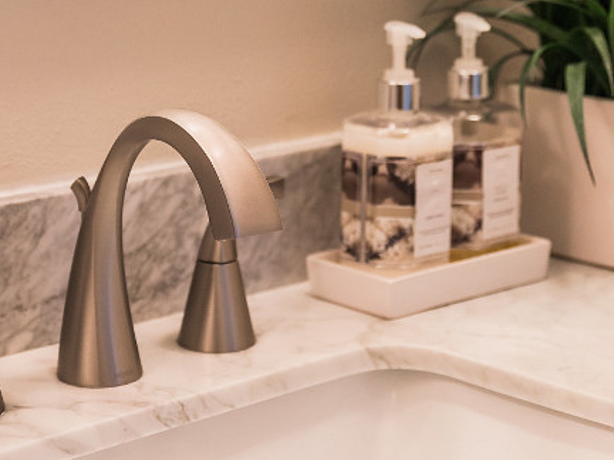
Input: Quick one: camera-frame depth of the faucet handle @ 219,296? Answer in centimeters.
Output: around 177.5 centimeters
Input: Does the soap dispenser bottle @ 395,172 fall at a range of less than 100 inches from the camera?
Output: yes
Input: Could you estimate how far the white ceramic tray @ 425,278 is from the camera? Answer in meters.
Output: around 1.881 meters
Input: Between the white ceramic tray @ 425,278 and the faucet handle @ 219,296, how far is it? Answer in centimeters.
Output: around 18.9 centimeters
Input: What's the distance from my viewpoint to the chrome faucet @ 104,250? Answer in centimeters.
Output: around 169.9 centimeters
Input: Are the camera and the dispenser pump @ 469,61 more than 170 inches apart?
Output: no
